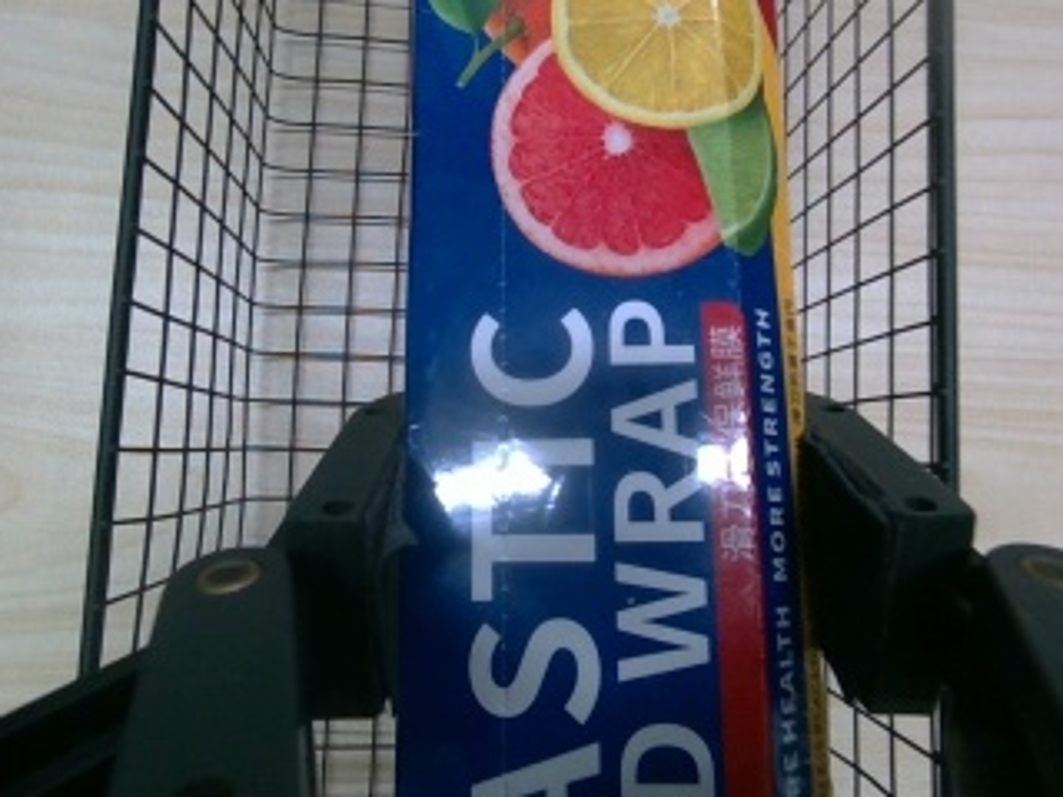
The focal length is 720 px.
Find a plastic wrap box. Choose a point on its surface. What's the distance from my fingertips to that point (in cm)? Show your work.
Where the fingertips would meet: pixel (589, 446), depth ≈ 11.4 cm
Plastic wrap box: pixel (596, 400), depth ≈ 8.1 cm
Forward = object depth - fingertip depth = 8.1 - 11.4 = -3.3 cm
Right of the fingertips ≈ -0.2 cm
Down from the fingertips ≈ -0.7 cm
Straight-line distance = sqrt(forward^2 + right^2 + down^2) = sqrt((-3.3)^2 + (-0.2)^2 + (-0.7)^2) = 3.4 cm
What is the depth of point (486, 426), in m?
0.081
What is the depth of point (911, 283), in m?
0.216
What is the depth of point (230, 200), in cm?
20.0
